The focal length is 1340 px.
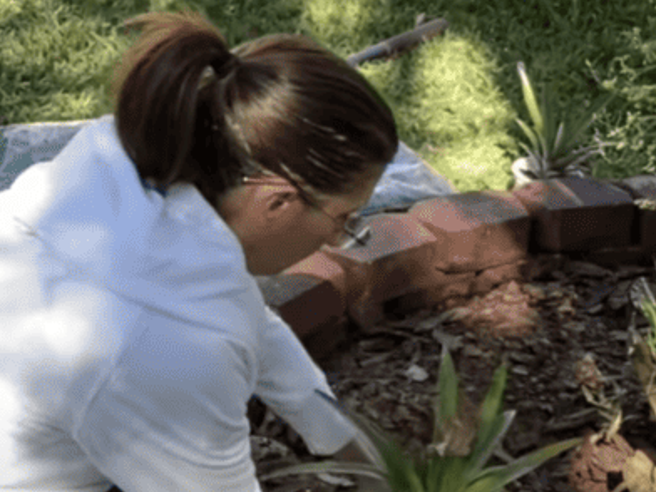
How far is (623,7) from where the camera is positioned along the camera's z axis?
4.62m

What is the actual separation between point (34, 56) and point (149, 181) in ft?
8.90

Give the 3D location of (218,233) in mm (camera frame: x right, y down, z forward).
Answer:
(-146, -17, 1782)

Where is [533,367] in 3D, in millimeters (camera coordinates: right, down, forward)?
(427, 253, 2783)

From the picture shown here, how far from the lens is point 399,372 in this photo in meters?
2.79

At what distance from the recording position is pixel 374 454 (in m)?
2.35

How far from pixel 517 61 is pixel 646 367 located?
2.21m

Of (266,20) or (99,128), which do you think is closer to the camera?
(99,128)

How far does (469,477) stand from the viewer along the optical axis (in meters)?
2.29

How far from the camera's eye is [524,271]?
3.05m

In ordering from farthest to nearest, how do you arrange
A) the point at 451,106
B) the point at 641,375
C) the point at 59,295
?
the point at 451,106
the point at 641,375
the point at 59,295

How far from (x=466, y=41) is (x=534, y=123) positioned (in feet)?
3.20

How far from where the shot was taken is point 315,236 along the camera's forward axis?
6.28 feet

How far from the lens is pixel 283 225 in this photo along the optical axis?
187cm

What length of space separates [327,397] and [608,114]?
6.09 feet

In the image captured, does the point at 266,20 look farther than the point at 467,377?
Yes

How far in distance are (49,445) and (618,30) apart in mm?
3109

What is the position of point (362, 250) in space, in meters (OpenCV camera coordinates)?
(0.07, 0.01, 2.90)

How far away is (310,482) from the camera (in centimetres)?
249

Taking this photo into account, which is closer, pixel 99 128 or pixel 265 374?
pixel 99 128

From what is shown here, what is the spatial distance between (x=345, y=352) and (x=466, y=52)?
180 cm

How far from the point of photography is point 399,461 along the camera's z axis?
226 cm

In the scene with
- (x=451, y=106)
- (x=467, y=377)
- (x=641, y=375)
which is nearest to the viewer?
(x=641, y=375)
